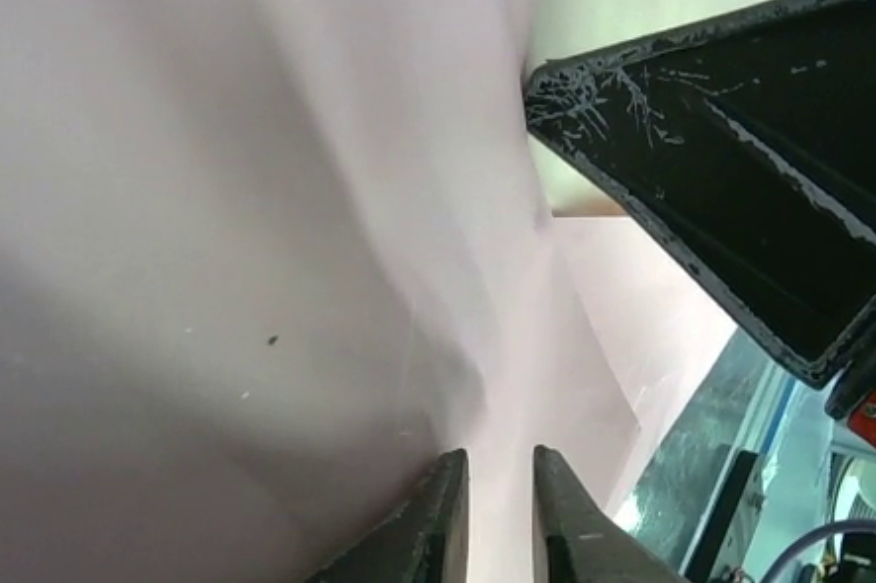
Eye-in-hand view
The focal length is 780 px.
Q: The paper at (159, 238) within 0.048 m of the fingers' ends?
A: no
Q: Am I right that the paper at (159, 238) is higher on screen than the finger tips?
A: yes
